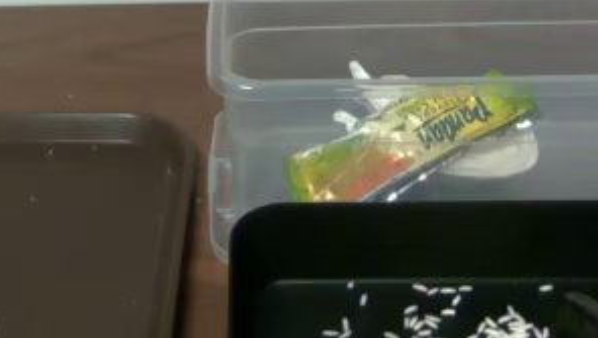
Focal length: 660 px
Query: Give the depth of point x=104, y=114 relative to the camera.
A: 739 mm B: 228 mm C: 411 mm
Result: C: 411 mm
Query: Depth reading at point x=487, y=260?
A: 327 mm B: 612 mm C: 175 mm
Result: A: 327 mm
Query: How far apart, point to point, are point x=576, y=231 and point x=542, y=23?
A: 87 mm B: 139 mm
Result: B: 139 mm
